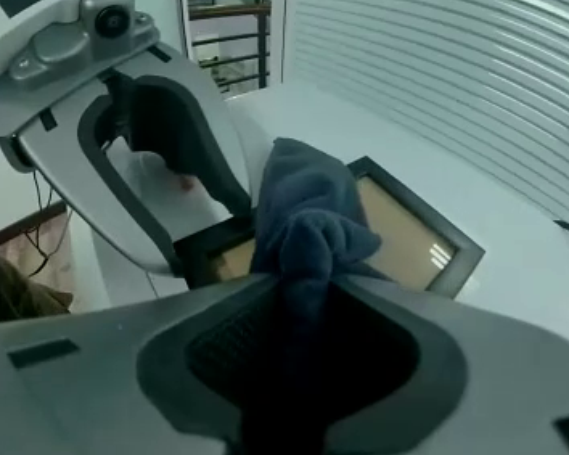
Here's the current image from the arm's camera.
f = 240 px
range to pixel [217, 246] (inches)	5.3
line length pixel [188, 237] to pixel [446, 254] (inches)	6.0
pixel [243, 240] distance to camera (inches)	5.5
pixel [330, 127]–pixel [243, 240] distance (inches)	6.1
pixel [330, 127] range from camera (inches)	9.0
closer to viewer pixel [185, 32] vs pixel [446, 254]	pixel [446, 254]
